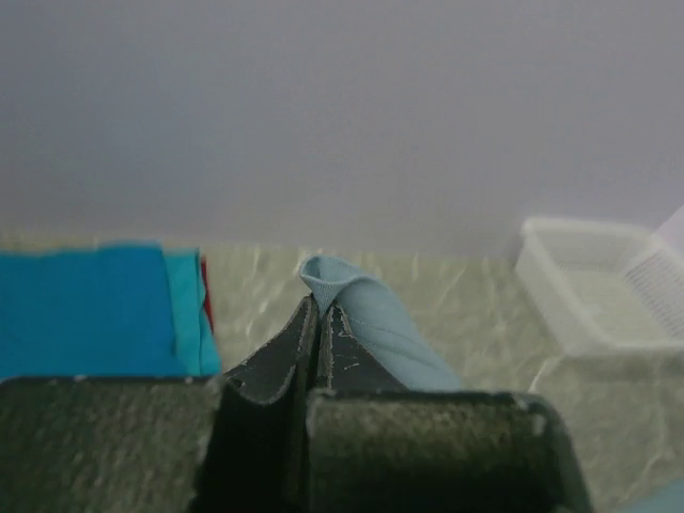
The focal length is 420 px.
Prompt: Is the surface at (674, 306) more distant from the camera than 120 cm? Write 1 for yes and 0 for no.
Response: 0

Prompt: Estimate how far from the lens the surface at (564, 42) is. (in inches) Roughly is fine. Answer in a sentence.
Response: The surface at (564, 42) is at a depth of 20 in.

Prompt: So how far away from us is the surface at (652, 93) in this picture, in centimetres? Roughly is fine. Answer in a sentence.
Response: The depth of the surface at (652, 93) is 59 cm.

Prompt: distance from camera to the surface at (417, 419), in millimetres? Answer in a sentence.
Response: From the lens, the surface at (417, 419) is about 32 mm away.

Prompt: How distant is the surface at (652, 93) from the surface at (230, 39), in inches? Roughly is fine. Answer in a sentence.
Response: The Euclidean distance from the surface at (230, 39) to the surface at (652, 93) measures 23 in.

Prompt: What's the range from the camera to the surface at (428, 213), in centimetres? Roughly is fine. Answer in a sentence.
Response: The depth of the surface at (428, 213) is 69 cm.

